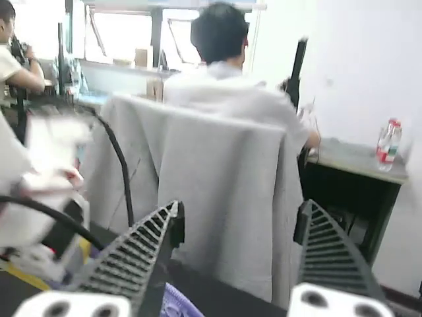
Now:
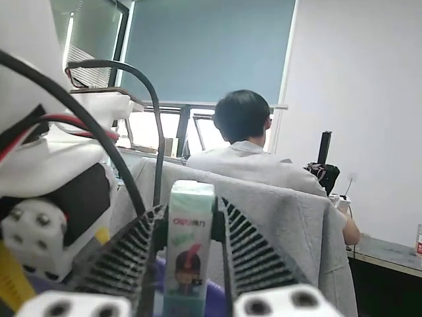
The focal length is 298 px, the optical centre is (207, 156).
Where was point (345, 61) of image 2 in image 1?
out of view
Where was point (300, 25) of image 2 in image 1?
out of view
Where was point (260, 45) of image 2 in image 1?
out of view
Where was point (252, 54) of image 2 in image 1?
out of view
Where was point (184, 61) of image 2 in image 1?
out of view
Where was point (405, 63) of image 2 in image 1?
out of view
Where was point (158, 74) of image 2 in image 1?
out of view
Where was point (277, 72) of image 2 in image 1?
out of view
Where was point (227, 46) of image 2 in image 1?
out of view
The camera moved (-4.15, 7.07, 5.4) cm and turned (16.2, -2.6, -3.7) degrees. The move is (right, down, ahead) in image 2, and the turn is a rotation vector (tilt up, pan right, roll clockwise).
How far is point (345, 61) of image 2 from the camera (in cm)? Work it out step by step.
Same point in image 1: out of view, so can't triangulate
Depth by eye ≈ 175.9 cm
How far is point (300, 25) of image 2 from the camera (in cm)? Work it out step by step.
Same point in image 1: out of view, so can't triangulate
Depth by eye ≈ 194.8 cm
